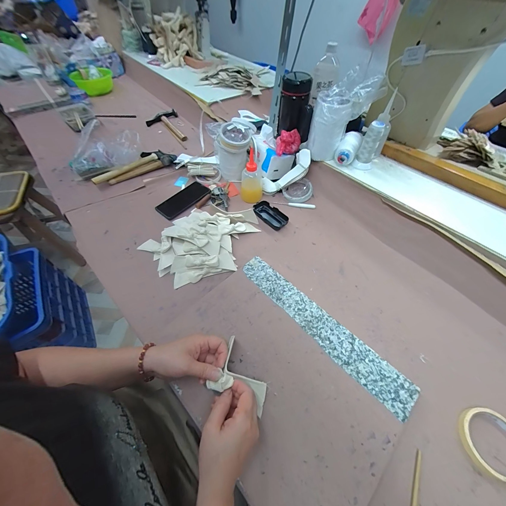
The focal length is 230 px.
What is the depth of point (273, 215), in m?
0.64
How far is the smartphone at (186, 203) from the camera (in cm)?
69.0
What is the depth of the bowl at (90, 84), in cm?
119.3
